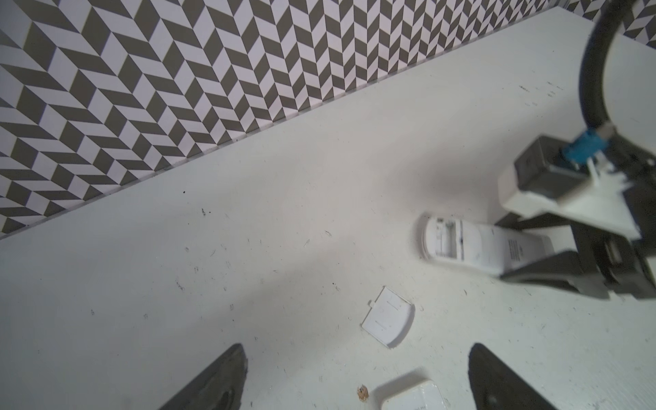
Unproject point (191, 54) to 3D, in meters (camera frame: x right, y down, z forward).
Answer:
(-0.209, -0.204, 0.299)

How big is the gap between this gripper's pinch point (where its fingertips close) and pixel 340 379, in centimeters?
15.5

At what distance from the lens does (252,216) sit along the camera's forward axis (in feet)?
1.024

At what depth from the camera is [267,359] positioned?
0.757 ft

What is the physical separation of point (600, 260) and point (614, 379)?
13.2cm

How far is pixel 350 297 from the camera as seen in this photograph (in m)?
0.256

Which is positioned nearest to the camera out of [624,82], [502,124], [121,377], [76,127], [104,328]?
[121,377]

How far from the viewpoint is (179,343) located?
242mm

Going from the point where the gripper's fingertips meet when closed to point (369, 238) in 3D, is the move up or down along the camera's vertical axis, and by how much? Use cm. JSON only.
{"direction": "up", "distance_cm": 3.2}

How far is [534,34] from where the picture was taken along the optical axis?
0.504 metres

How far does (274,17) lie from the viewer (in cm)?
31.6

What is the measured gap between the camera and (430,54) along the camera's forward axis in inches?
19.11

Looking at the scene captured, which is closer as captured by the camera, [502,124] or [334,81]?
[502,124]

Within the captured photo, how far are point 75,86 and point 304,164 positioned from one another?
269 mm

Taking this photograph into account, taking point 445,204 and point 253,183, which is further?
point 253,183

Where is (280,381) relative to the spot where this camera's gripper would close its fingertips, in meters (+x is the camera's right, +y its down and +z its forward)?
(-0.068, 0.092, 0.128)

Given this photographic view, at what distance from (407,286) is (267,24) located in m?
0.373

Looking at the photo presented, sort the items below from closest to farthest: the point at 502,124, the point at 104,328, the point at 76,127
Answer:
the point at 104,328 < the point at 76,127 < the point at 502,124

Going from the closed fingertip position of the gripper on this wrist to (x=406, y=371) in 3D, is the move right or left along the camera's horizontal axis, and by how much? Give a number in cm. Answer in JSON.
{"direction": "right", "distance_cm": 5.2}

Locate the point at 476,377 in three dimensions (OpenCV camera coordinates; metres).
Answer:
(0.045, 0.052, 0.084)

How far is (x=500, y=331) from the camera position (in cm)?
23.6

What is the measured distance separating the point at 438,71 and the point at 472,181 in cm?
26.0

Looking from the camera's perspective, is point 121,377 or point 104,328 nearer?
point 121,377

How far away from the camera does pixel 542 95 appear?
1.325ft

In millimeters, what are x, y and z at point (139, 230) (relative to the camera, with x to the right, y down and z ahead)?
(-286, 10, 310)

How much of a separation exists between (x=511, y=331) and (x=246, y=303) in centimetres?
28.1

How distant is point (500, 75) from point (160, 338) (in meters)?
0.645
